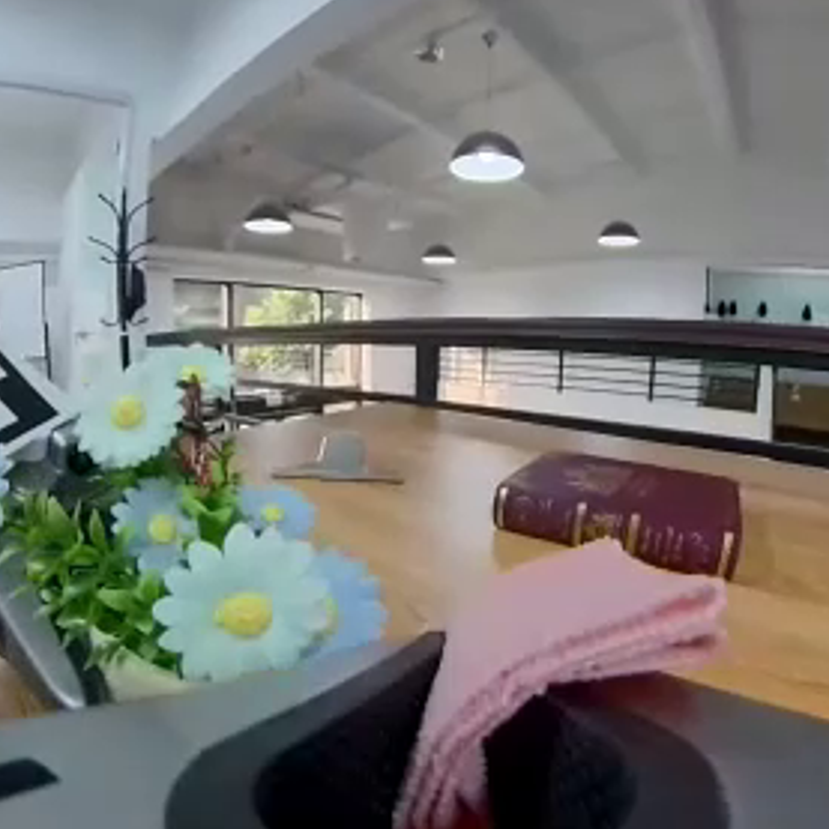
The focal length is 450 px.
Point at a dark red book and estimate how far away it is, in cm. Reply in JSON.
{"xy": [621, 507], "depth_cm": 38.3}
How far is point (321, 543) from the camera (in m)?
0.390
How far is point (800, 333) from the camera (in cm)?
69.8
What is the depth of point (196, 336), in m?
2.046
